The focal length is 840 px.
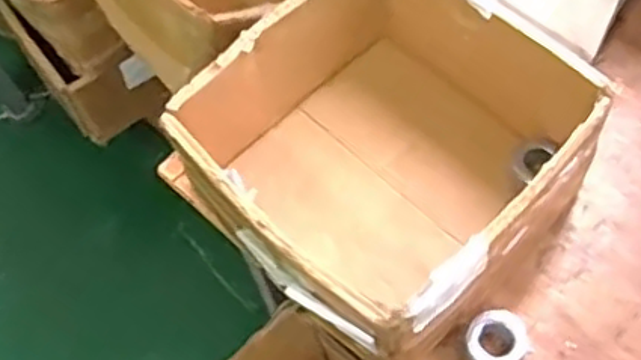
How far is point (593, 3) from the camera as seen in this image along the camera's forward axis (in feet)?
3.148

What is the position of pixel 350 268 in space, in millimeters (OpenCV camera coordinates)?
(32, 94, 895)

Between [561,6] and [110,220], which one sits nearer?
[561,6]

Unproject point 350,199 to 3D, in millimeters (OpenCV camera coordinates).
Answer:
(34, 22, 932)

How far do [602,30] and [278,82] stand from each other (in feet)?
1.273

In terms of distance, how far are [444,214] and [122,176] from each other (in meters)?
0.965

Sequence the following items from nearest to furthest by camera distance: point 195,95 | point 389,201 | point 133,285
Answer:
point 195,95, point 389,201, point 133,285

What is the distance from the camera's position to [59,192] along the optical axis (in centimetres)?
172.7

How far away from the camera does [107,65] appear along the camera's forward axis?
1.424 meters

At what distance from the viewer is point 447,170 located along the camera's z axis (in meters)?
0.929

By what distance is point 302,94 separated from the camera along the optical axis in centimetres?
97.6

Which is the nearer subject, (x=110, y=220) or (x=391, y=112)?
(x=391, y=112)

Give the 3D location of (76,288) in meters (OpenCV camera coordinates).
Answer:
(-0.459, 0.204, 1.642)

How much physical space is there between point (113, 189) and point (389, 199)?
3.021 feet

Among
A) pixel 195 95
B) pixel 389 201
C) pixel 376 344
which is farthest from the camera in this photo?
pixel 389 201

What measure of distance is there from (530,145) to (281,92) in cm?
28.3

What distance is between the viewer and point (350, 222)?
921 mm

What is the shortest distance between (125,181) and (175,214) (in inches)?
5.33

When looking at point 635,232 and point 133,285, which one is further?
point 133,285

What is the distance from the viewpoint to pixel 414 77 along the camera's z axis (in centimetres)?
97.8

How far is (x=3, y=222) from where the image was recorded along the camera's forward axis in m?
1.735

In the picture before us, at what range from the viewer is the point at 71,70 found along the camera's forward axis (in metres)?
1.412

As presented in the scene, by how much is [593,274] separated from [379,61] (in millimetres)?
348
